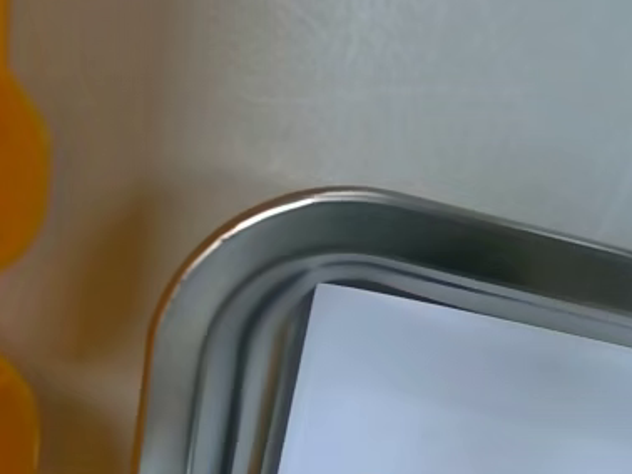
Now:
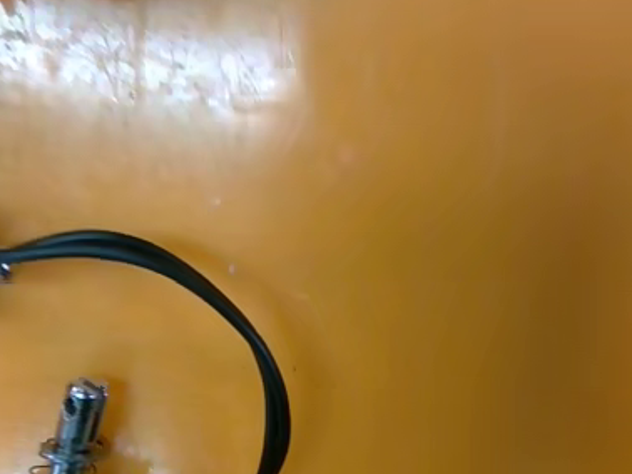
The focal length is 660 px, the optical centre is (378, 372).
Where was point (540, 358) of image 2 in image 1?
out of view
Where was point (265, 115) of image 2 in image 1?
out of view
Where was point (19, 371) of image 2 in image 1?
out of view
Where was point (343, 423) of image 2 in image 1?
out of view
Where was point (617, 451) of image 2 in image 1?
out of view
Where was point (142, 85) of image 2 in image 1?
out of view
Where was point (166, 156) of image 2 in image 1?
out of view
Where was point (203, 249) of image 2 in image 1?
out of view
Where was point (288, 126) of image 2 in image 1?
out of view
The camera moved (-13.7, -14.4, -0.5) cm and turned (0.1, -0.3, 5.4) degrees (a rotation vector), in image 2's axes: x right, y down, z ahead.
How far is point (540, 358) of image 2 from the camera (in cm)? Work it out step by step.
Same point in image 1: out of view, so can't triangulate
Depth ≈ 10.1 cm
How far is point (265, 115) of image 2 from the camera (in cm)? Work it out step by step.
Same point in image 1: out of view, so can't triangulate
Depth ≈ 8.6 cm
